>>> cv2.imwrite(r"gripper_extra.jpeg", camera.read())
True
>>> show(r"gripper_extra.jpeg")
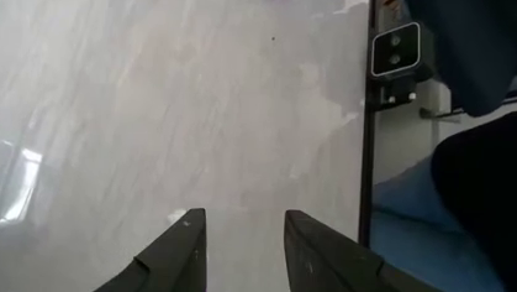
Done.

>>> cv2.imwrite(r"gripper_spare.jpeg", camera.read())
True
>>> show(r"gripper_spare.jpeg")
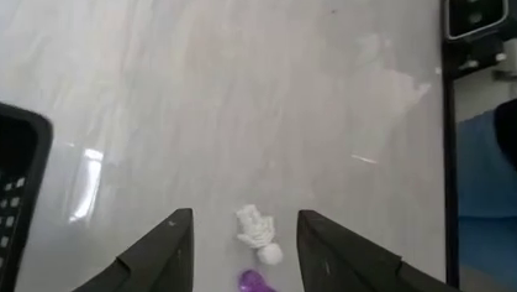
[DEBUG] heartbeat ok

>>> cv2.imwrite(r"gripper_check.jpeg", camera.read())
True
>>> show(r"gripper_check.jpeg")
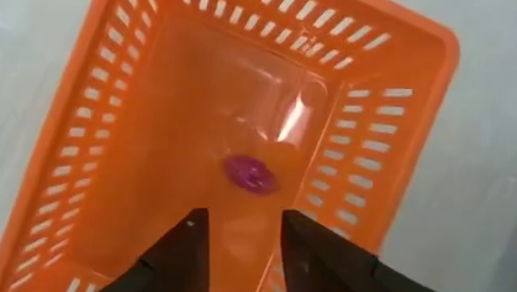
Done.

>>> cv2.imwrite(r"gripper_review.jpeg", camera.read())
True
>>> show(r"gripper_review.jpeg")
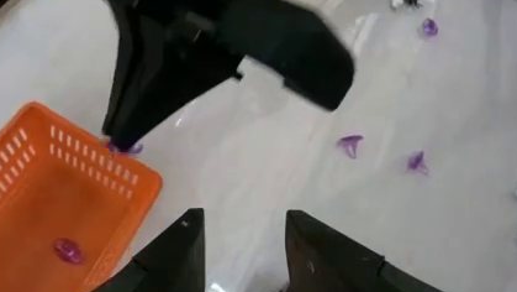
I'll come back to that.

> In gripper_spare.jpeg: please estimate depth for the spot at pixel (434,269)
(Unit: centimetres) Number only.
30.2
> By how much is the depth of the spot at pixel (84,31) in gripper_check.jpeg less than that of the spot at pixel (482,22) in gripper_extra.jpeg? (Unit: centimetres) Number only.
128.3
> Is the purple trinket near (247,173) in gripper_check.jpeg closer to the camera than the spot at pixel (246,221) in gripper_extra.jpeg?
Yes
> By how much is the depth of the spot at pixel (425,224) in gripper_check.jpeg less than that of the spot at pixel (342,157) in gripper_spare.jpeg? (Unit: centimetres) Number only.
6.5
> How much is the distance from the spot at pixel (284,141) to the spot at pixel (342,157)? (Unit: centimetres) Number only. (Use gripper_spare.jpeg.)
4.7
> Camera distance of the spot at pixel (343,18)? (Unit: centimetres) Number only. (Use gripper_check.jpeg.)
14.4
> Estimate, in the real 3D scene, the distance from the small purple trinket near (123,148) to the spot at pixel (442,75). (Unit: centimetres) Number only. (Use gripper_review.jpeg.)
43.3
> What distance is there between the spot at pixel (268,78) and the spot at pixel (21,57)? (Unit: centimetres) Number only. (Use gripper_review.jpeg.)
23.8
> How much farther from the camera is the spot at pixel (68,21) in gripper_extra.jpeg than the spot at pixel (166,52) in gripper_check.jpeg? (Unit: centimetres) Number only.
3.6
